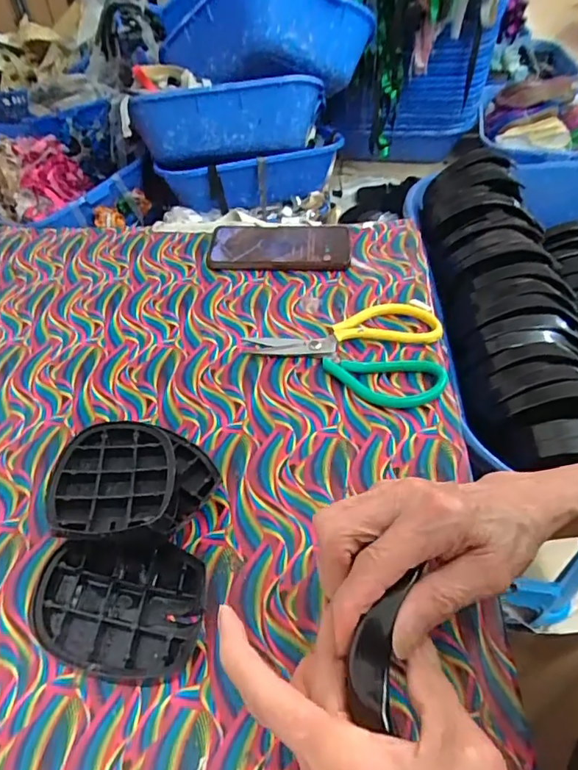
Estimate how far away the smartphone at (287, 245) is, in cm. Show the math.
Edge pixels: (209, 248), (350, 248)
Actual size parallel to the image plane: about 16.5 cm
Apparent size = 350 - 209 = 141 px
Focal length: about 500 px
Distance from the camera = focal length * actual size / apparent size = 500 * 16.5 / 141 = 58.5 cm
